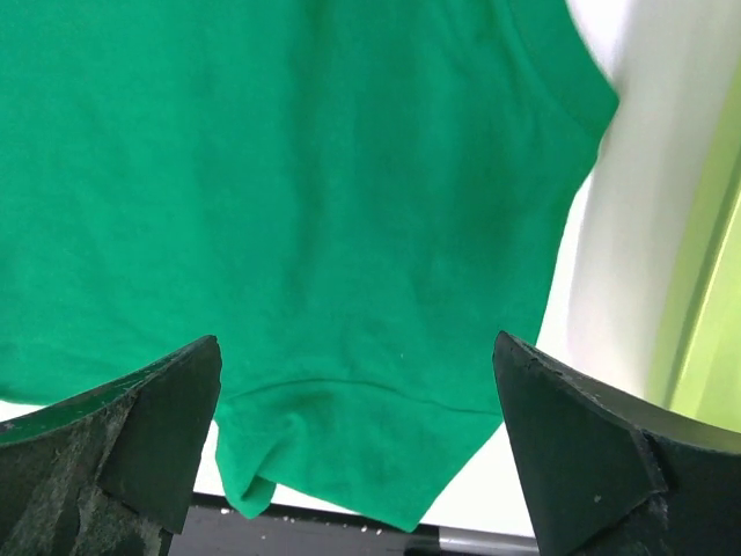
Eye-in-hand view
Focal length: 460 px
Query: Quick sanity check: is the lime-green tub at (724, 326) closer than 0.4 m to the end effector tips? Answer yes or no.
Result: Yes.
